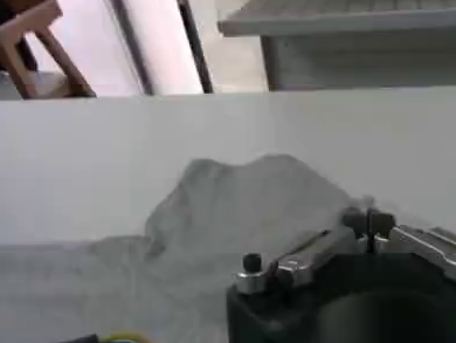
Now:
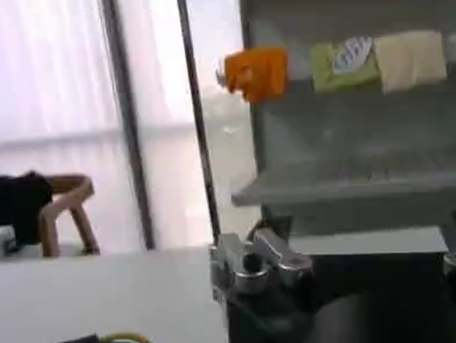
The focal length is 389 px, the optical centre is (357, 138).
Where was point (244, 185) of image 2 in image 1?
[235, 10]
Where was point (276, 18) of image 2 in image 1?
out of view
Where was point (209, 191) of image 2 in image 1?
[185, 16]
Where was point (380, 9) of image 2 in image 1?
out of view
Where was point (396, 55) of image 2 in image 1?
out of view
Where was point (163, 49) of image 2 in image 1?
out of view
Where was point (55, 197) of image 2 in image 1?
[21, 18]
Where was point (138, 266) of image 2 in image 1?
[52, 128]
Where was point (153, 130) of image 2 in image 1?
out of view
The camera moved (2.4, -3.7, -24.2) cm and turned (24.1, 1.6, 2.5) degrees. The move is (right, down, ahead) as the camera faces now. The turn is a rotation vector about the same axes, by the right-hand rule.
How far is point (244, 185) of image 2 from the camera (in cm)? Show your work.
Match in image 1: (235, 10)
Lens distortion: small
Corrected for the turn = (235, 10) rotated by (-24.1, -1.6, -2.5) degrees = (227, 183)
Disparity in x = 227 − 244 = -17 px
Pixels from centre = 227 − 357 = -130 px
Depth = (focal length × move right − pixels from centre × move ahead) ÷ disparity = (389 × 2.4 − (-130) × (-24.2)) ÷ (-17) = (933.6 − 3146) ÷ (-17) = -2212.4 ÷ (-17) = 130.1 cm
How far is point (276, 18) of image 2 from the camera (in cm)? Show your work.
Match in image 1: out of view, so can't triangulate
Depth ≈ 150.0 cm
